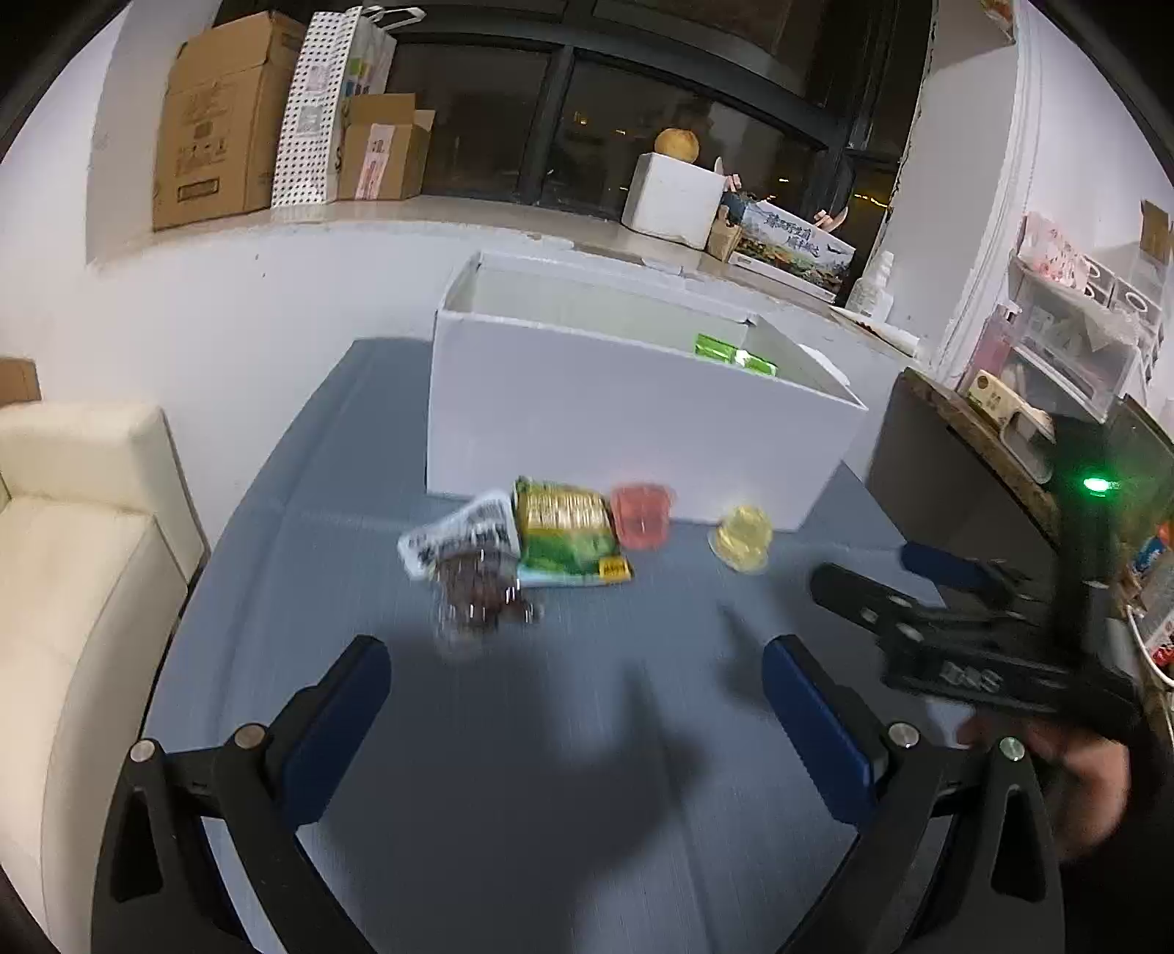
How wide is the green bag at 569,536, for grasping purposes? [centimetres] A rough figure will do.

About 5 centimetres

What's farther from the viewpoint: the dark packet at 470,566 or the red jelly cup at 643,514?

The red jelly cup

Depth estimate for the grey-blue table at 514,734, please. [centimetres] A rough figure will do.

About 18 centimetres

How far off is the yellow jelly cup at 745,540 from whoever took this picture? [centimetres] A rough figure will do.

About 29 centimetres

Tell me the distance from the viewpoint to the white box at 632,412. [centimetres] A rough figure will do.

About 25 centimetres

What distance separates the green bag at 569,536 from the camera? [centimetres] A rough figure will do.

About 25 centimetres

